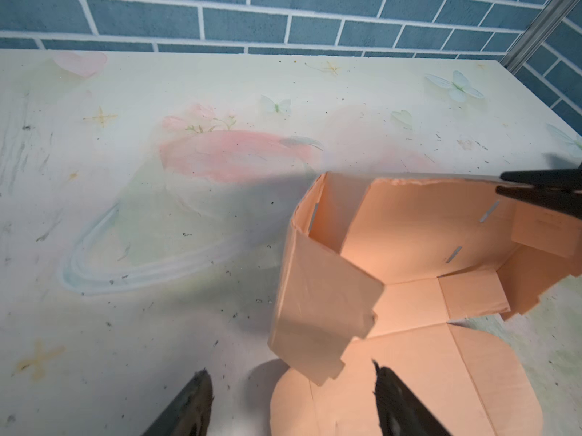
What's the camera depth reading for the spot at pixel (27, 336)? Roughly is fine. 6 in from the camera.
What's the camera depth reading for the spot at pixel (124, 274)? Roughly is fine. 7 in from the camera.
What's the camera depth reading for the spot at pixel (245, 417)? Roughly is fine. 6 in from the camera.
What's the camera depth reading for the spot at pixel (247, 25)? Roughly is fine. 15 in from the camera.
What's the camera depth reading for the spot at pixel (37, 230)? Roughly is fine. 8 in from the camera.
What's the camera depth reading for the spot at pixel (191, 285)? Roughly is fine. 8 in from the camera.
